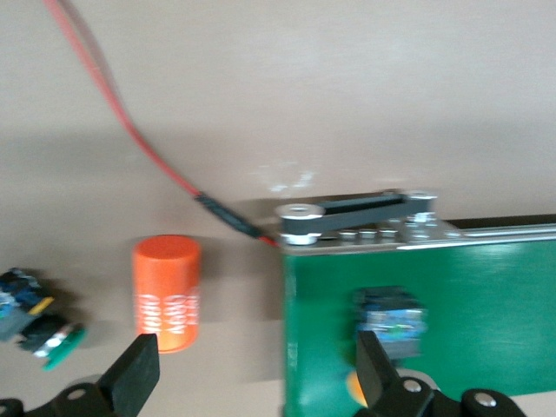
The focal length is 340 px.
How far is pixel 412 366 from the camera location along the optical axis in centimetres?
26.2

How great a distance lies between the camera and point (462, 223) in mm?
310

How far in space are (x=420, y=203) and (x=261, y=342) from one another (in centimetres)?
19.1

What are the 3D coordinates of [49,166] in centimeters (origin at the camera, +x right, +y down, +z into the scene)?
(-16.9, -3.4, 24.3)

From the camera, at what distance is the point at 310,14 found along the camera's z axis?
0.236 metres

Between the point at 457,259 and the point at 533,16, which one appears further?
the point at 533,16

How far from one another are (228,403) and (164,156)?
251 millimetres

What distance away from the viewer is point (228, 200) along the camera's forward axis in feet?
0.889

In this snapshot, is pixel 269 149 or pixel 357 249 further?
pixel 269 149

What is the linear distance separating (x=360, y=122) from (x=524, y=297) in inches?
7.30

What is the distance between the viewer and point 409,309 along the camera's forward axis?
23.9 cm

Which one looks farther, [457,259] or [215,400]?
[215,400]

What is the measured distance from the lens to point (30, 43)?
218 mm

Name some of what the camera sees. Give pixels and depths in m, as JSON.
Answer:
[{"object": "yellow-capped button", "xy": [389, 316], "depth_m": 0.238}, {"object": "green-capped button", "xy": [39, 325], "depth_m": 0.258}, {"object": "orange cylinder", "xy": [166, 294], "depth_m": 0.242}]

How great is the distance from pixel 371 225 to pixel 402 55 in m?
0.132

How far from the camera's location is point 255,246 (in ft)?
0.942

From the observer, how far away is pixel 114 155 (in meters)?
0.247

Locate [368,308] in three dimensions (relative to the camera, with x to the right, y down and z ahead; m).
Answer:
(0.062, 0.068, 0.236)
